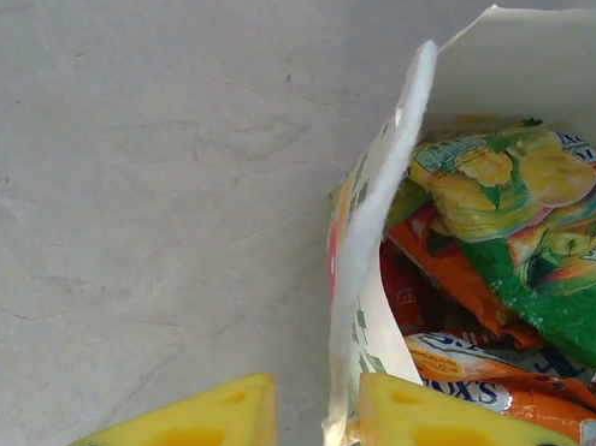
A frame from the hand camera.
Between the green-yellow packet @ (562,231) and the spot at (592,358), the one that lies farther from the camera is the green-yellow packet @ (562,231).
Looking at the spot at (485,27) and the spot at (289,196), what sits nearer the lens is the spot at (485,27).
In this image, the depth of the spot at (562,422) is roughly 16.6 cm.
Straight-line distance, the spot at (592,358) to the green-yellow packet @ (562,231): 5.7 cm.
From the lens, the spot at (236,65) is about 43.3 cm away.
